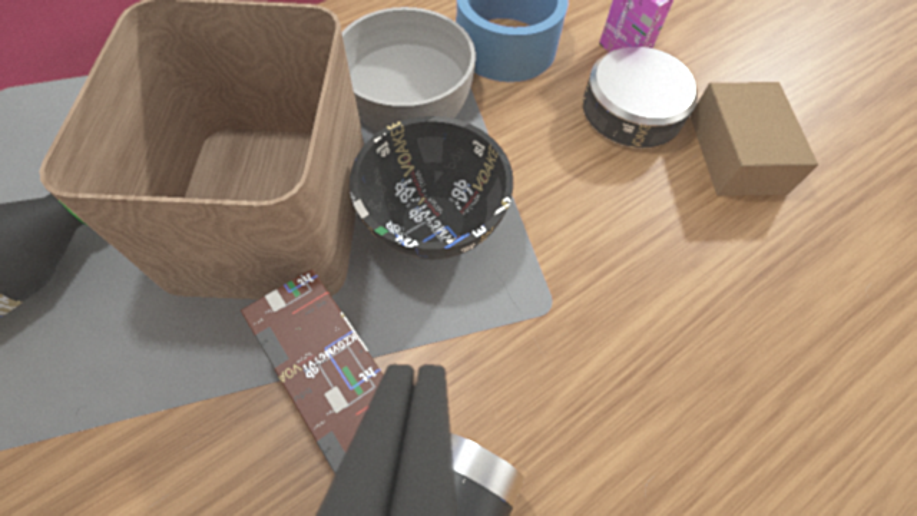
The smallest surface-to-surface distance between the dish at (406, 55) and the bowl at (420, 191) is 1 inch.
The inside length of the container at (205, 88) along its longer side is 6 inches.
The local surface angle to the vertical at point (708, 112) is 0 deg.
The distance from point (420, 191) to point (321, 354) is 6 inches.
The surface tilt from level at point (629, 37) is 90 deg.
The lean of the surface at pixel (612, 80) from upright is 90 deg.
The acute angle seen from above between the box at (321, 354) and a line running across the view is 54 deg.
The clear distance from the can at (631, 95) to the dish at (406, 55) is 4 inches.
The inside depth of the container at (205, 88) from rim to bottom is 4 inches.
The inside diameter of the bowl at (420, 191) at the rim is 4 inches.
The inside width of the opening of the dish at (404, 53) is 4 inches.
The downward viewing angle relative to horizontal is 62 deg.
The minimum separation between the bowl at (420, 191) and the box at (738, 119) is 7 inches.
